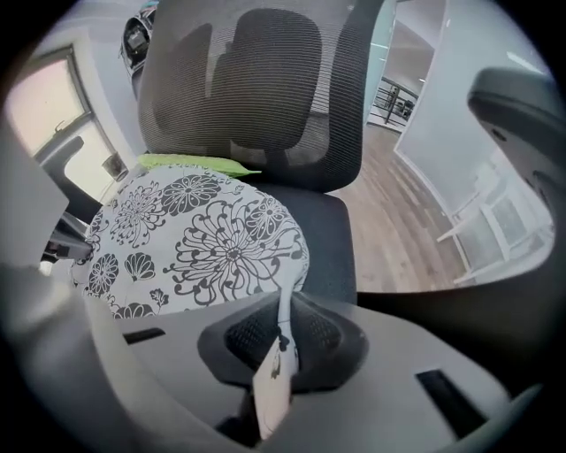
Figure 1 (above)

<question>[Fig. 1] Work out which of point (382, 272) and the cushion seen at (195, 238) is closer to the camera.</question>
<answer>cushion seen at (195, 238)</answer>
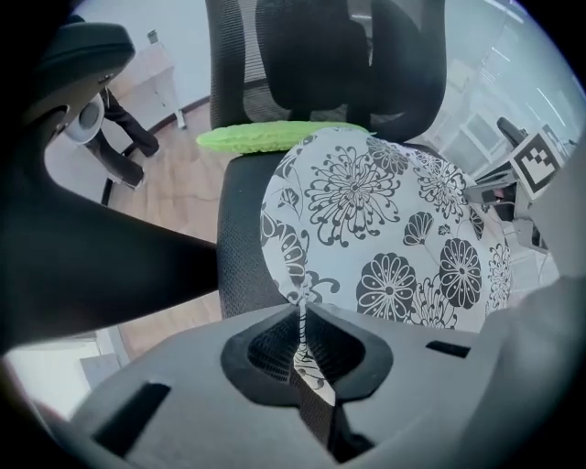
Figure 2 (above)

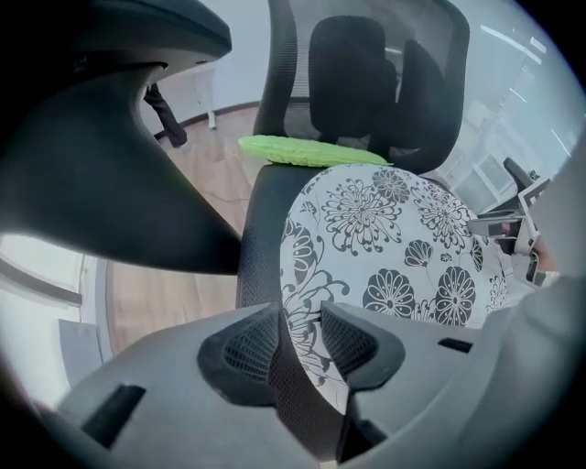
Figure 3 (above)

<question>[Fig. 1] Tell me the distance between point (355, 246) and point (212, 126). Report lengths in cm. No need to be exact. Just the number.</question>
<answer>74</answer>
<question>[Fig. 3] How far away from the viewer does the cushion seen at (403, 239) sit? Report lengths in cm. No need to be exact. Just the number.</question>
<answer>16</answer>
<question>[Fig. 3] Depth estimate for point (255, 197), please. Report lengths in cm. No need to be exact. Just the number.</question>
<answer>18</answer>
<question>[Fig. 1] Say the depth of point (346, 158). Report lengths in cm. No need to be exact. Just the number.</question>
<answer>18</answer>
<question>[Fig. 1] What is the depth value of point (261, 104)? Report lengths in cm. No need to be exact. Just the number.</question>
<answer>15</answer>
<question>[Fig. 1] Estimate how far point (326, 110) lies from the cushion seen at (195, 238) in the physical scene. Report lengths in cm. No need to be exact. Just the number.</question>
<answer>23</answer>
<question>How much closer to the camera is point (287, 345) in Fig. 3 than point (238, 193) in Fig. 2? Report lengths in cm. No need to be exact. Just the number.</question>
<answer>5</answer>
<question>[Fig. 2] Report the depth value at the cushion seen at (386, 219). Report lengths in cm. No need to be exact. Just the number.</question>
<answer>14</answer>
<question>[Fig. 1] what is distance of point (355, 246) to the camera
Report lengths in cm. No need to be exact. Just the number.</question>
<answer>65</answer>
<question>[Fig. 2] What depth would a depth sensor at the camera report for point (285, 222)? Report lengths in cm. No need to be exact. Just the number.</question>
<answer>13</answer>
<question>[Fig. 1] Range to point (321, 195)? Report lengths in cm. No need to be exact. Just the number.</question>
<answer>21</answer>
